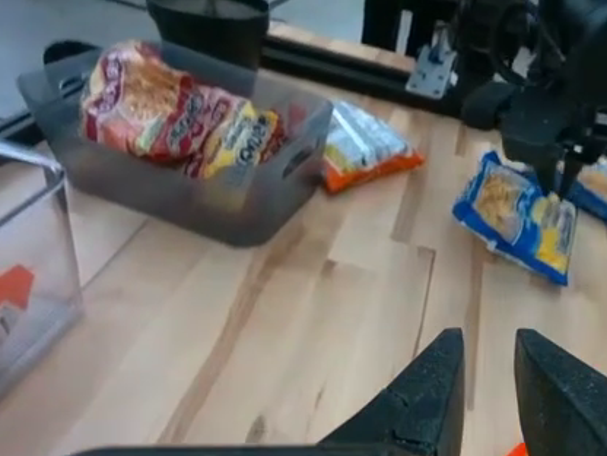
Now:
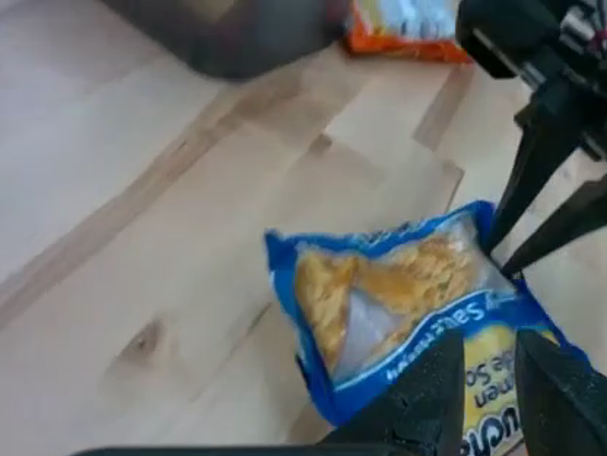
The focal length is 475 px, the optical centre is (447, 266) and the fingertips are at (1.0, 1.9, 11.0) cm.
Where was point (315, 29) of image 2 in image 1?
[303, 186]
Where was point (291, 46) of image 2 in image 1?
[289, 205]
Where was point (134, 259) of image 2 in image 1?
[236, 382]
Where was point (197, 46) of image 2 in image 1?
[232, 230]
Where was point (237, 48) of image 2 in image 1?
[257, 222]
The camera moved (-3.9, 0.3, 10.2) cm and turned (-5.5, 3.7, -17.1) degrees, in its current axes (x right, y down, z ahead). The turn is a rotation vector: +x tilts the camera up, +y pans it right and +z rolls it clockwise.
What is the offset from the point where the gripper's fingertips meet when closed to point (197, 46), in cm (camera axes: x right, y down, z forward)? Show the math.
Same point in image 1: (232, 230)
Lens distortion: small
Corrected for the turn = (232, 230) rotated by (5.5, -3.7, 17.1) degrees = (218, 113)
Shift in y = 113 − 46 = 67 px
Pixels from centre = 113 − 266 = -153 px
Depth = (focal length × move down − pixels from centre × move ahead) / shift = (475 × 0.3 − (-153) × 10.2) / 67 = (142.5 − (-1560.6)) / 67 = 1703.1 / 67 = 25.4 cm
Right of the camera ≈ -13.6 cm
Down from the camera ≈ -11.9 cm
From the fingertips = (right, down, depth) − fingertips = (-13.6, -11.9, 25.4) − (1.0, 1.9, 11.0) = (-14.6, -13.8, 14.4) cm
Between the fingers? no
